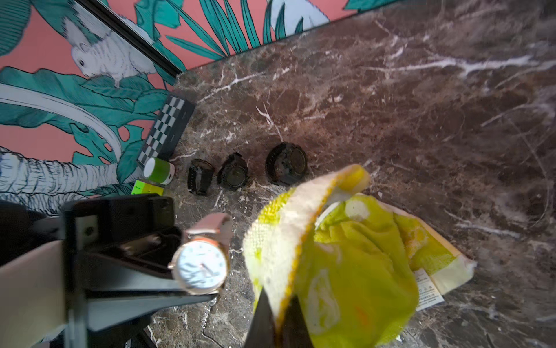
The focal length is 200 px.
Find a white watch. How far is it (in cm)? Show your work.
Position in the image: (199, 265)
Edge pixels: (183, 241), (228, 263)
Span in pixels = √((228 - 183)² + (263 - 241)²) = 50 px
Real span ≈ 2.7 cm
Distance = focal length · real span / span in pixels = 200 · 2.7 / 50 = 10.8 cm
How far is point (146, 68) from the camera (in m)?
0.696
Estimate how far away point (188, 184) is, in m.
0.473
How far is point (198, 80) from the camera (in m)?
0.640
